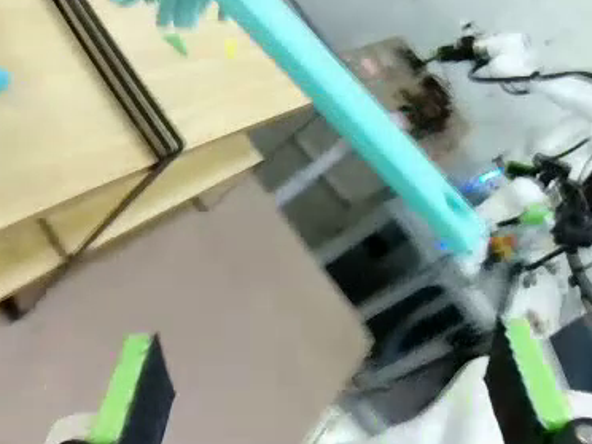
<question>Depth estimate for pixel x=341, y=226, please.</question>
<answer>Pixel x=341, y=226 sits about 121.5 in away.</answer>
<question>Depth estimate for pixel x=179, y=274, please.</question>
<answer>Pixel x=179, y=274 sits about 34.2 in away.</answer>
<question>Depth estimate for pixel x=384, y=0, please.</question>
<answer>Pixel x=384, y=0 sits about 130.9 in away.</answer>
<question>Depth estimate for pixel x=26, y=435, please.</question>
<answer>Pixel x=26, y=435 sits about 22.6 in away.</answer>
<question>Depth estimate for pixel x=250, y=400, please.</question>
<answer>Pixel x=250, y=400 sits about 33.1 in away.</answer>
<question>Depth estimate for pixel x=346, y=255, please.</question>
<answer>Pixel x=346, y=255 sits about 103.4 in away.</answer>
